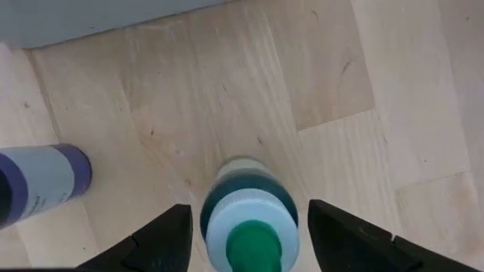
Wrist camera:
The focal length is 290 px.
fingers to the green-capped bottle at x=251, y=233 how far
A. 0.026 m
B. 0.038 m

B. 0.038 m

